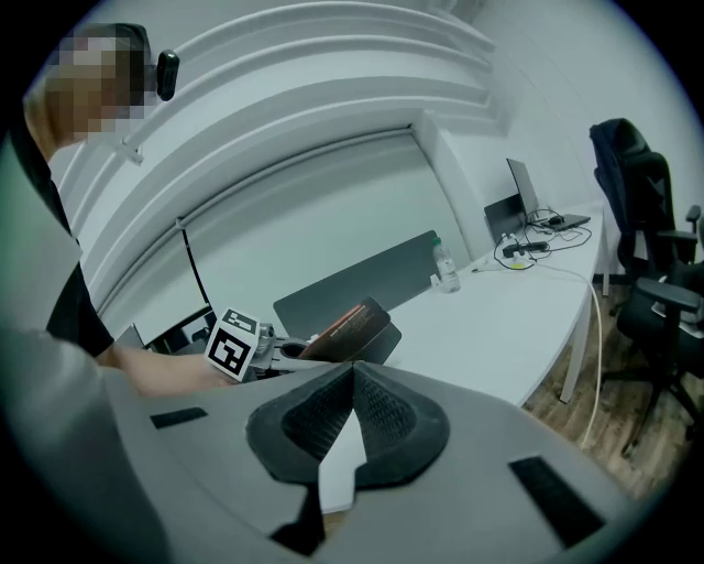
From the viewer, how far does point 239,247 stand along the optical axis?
86.5cm

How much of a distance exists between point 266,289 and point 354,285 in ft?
1.79

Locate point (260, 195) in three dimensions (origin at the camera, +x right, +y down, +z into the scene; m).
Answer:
(-0.569, -0.512, 0.870)

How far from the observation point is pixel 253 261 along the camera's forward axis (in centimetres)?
88.1

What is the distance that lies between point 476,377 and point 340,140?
1324 millimetres

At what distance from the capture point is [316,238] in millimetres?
928

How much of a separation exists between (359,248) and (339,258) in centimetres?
13.1

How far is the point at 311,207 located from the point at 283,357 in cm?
88.5

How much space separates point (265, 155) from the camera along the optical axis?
77.2cm

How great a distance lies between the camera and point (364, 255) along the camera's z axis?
97.0cm

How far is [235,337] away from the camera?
0.595ft

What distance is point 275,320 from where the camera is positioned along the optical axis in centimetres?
90.7

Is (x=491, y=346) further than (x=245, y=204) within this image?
No

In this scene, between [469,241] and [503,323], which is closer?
[503,323]

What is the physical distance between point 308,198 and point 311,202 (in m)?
0.03

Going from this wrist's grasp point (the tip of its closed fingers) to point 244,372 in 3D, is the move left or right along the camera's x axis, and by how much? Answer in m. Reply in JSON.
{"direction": "left", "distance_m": 0.139}

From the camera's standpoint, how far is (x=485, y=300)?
0.45 meters

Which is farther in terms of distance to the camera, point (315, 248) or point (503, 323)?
point (315, 248)

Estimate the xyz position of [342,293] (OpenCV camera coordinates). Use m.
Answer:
(-0.047, 0.059, 0.696)

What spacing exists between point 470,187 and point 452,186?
144 mm

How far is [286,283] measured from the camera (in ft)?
2.99

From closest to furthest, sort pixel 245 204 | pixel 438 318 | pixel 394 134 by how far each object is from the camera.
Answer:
1. pixel 438 318
2. pixel 245 204
3. pixel 394 134

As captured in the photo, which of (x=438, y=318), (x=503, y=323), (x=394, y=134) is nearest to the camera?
(x=503, y=323)

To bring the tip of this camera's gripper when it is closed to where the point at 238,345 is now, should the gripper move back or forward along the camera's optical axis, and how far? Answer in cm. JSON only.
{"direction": "forward", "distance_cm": 7.5}

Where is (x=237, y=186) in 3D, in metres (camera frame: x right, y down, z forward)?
(-0.721, -0.574, 0.824)

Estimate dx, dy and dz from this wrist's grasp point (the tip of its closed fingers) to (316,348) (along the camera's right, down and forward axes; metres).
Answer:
(-0.053, 0.058, 0.146)

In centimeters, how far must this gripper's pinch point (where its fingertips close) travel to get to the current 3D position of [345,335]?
14.7
